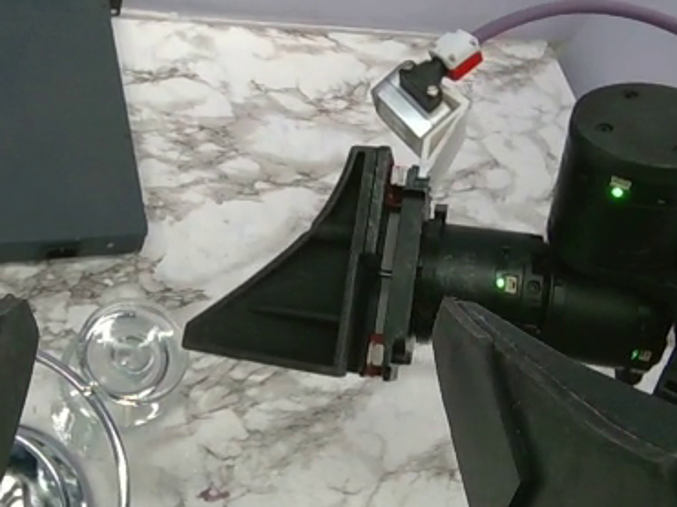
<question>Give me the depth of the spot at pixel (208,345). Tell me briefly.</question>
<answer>327 mm from the camera.</answer>
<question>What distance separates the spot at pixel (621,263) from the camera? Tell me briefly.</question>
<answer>About 286 mm.</answer>
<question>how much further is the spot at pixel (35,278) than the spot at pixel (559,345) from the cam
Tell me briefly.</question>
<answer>Around 279 mm deeper.</answer>
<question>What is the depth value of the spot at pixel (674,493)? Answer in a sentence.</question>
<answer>I'd estimate 71 mm.</answer>
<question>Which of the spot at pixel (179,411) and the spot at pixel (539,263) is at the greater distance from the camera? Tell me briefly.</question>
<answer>The spot at pixel (179,411).</answer>
